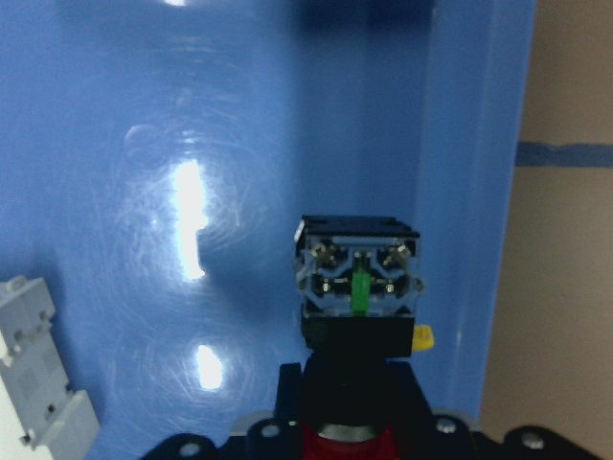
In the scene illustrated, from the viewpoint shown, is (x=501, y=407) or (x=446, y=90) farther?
(x=501, y=407)

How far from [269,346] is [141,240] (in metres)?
0.070

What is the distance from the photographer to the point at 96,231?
17.5 centimetres

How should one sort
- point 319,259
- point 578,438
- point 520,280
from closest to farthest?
1. point 319,259
2. point 520,280
3. point 578,438

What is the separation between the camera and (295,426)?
0.389 feet

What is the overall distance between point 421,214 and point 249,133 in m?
0.077

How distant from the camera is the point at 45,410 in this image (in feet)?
0.549

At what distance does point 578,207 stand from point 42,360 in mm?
230

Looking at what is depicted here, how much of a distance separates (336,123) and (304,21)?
0.039 m

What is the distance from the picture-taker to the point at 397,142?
0.578 feet

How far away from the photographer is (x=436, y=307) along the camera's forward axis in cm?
18.2

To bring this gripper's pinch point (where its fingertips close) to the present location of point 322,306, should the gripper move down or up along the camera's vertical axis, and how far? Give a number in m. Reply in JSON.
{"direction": "up", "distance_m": 0.036}

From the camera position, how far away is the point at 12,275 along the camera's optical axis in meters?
0.175

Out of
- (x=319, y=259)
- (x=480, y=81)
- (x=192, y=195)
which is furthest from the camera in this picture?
(x=192, y=195)

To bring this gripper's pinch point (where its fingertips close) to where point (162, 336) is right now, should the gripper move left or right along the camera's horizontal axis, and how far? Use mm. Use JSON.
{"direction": "left", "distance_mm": 74}

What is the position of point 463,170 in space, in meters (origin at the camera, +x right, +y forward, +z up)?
(0.057, 0.165, 0.023)

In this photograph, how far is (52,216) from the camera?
0.563 feet

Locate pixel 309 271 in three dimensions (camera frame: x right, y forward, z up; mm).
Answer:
(0, 125, -11)

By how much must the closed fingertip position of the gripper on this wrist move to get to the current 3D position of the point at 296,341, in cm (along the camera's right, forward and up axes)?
(-1.8, 3.3, 1.0)

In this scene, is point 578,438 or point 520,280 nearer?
point 520,280

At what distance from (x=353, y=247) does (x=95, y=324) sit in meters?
0.121

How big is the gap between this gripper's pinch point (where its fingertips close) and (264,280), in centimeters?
5.5

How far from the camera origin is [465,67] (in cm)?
15.9

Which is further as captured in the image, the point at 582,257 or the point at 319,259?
the point at 582,257

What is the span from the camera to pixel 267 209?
0.179 meters

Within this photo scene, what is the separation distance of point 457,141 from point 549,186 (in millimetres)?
55

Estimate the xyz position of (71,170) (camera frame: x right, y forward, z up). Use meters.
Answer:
(-0.090, 0.169, 0.023)
